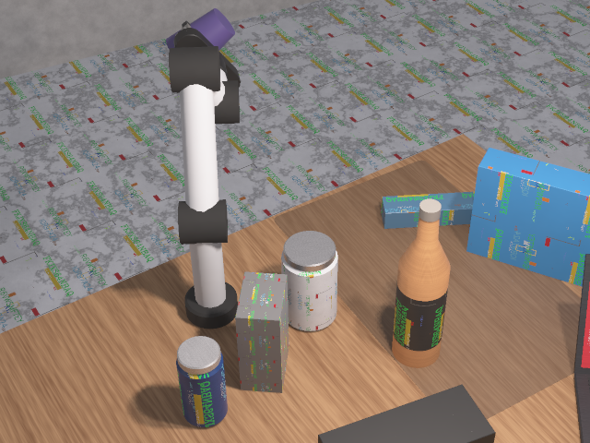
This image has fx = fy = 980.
Depth estimate for the bottle located at (421, 293), please. (in centimetres) Don't use digits.
one hundred forty-three centimetres
Q: distance between the bottle located at (421, 293) and the box located at (263, 331) in centimetres? Don't use digits.
twenty-four centimetres
camera to the box located at (263, 331) distance pls
(in centimetres) Don't use digits.
one hundred forty-two centimetres
Find the depth of the jar located at (202, 381). (in centimetres) Don't use digits.
one hundred thirty-eight centimetres
Camera-wise, pixel (237, 274) or pixel (270, 340), which is closer?
pixel (270, 340)
